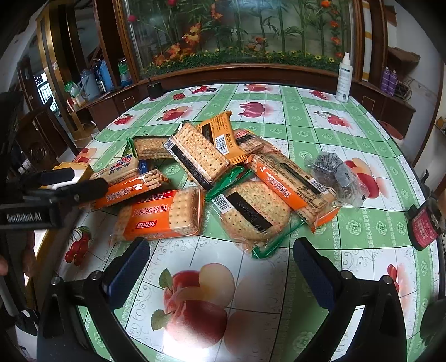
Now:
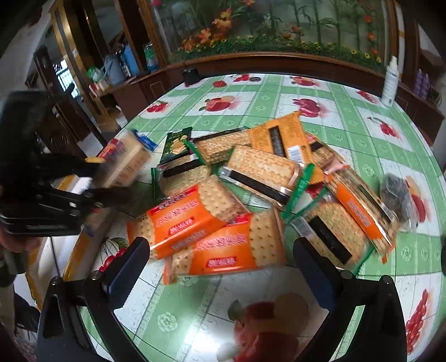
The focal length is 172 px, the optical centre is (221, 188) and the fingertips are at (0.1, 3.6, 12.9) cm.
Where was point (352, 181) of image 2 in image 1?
[274, 161]
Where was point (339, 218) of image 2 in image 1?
[260, 194]
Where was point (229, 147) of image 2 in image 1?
[160, 147]
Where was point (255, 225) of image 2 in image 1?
[177, 199]
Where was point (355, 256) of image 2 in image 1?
[277, 227]
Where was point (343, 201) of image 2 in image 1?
[262, 178]
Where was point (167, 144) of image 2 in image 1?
[125, 150]
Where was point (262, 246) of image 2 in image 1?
[178, 214]
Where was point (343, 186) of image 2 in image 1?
[261, 164]
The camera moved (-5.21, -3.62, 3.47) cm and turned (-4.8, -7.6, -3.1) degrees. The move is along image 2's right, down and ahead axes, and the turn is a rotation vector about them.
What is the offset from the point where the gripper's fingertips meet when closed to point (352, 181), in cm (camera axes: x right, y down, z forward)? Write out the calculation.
In image 1: (274, 161)
Lens distortion: too large to triangulate
Depth ≈ 14.5 cm
Right of the camera ≈ 14.1 cm
Down from the camera ≈ -0.7 cm
From the fingertips = (right, down, depth) - fingertips = (14.1, -0.7, 14.5) - (0.1, 3.6, 12.9) = (14.0, -4.3, 1.6) cm
Would the fingertips close on that exact spot? no
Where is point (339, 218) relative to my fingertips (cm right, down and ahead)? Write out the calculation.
In image 1: (260, 194)
Lens distortion: too large to triangulate
Depth ≈ 14.0 cm
Right of the camera ≈ 11.9 cm
Down from the camera ≈ 3.0 cm
From the fingertips = (right, down, depth) - fingertips = (11.9, 3.0, 14.0) - (0.1, 3.6, 12.9) = (11.8, -0.6, 1.1) cm
Would the fingertips close on that exact spot? no
